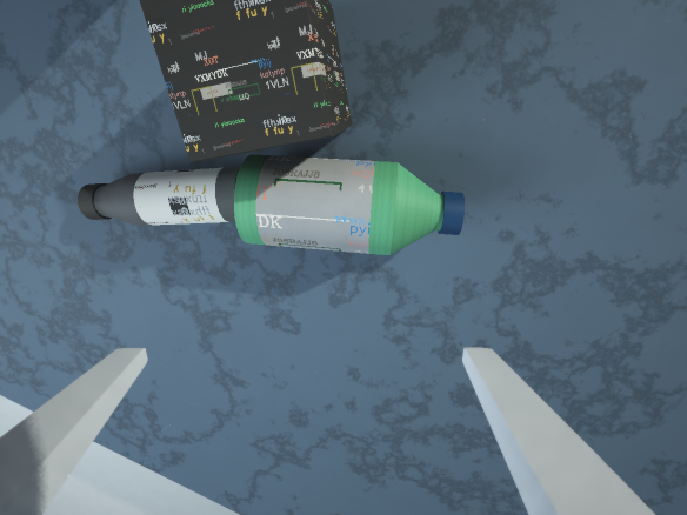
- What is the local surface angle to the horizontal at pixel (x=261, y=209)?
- About 5°
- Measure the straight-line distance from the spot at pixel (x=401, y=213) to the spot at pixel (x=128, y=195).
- About 21 centimetres
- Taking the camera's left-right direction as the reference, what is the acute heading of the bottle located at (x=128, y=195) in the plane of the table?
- About 5°
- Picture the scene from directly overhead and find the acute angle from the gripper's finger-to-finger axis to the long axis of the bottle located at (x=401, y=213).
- About 2°
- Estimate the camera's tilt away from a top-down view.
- About 25°
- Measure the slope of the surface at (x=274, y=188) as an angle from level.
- About 31°
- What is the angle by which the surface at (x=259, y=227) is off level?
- About 19°
